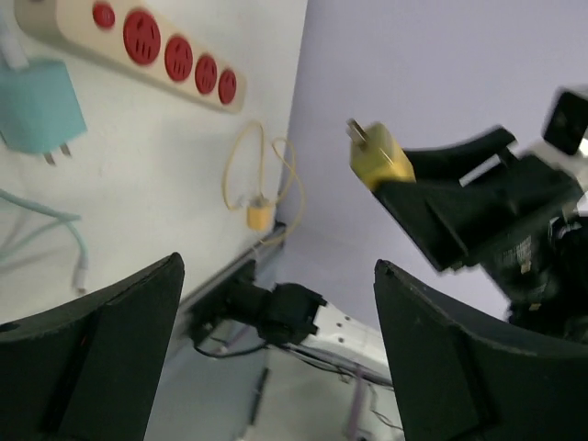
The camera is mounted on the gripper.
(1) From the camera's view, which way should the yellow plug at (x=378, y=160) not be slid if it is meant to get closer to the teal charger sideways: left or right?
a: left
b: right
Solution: b
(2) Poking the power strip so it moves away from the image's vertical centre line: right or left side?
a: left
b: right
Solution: b
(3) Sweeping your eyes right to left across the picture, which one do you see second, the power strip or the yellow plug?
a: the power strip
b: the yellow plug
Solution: a
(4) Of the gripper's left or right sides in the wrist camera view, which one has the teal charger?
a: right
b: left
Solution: b
